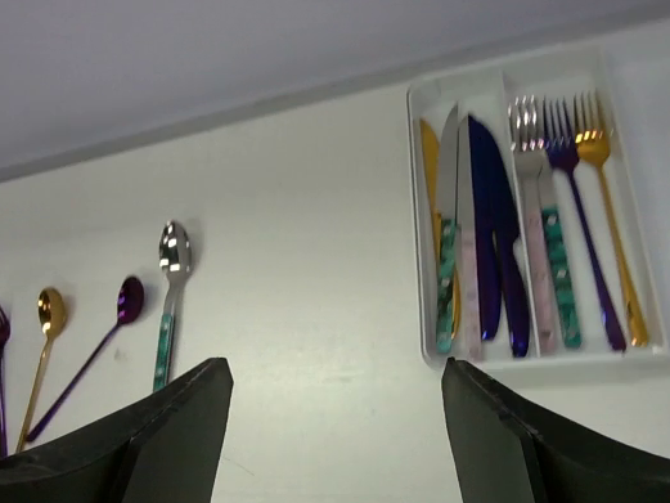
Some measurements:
Query: Which of the dark blue knife at (x=497, y=211) or the gold fork at (x=593, y=134) leaves more empty space between itself and the top of the image?
Result: the dark blue knife
Query: If the robot shifts sideways to the camera's left, does it go away from or toward the purple fork at (x=560, y=137)?
Result: away from
Query: In photo terms, if a rope tied to the gold fork at (x=593, y=134) is pulled rightwards, does the gold fork at (x=593, y=134) move away from the centre or toward the centre?
Result: away from the centre
Query: Suppose the purple fork at (x=560, y=137) was the goal and the gripper had been traveling to the right as the camera sees it. Has it stopped short or overshot?
Result: stopped short
